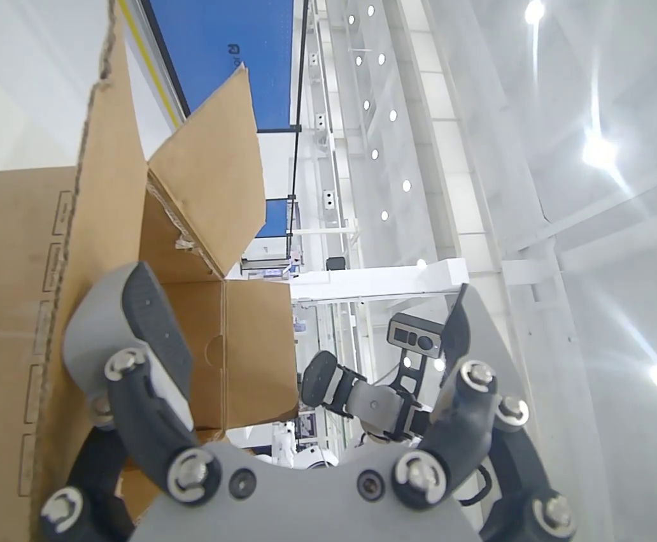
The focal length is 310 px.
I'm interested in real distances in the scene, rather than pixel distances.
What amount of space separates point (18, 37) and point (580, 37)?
193.31 inches

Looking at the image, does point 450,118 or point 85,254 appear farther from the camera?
point 450,118

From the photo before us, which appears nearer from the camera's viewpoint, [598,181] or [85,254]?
[85,254]

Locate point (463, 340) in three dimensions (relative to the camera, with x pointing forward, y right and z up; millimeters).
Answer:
(102, 44, -23)

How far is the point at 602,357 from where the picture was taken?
330.9 cm

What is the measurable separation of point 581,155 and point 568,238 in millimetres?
953

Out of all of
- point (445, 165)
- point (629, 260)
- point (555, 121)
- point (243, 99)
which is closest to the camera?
point (243, 99)

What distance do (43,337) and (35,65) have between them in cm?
155.2

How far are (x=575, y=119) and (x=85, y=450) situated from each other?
4769mm

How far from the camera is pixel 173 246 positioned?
0.325m

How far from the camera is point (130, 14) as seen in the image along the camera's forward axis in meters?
1.769

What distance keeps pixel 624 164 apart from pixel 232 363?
4.236m

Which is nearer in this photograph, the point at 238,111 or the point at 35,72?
the point at 238,111

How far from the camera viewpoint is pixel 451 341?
0.359 ft

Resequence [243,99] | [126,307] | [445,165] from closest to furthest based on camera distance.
[126,307]
[243,99]
[445,165]

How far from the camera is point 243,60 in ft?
7.734

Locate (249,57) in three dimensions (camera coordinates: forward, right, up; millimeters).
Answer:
(2342, -629, 1715)

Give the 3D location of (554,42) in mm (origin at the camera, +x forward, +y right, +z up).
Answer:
(3542, 2719, 2743)

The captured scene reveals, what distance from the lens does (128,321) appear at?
0.078 m

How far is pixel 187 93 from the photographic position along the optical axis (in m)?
2.599

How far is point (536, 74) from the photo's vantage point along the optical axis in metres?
3.813

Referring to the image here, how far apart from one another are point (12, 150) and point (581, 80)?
4.828m

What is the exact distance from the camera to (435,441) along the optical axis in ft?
0.230
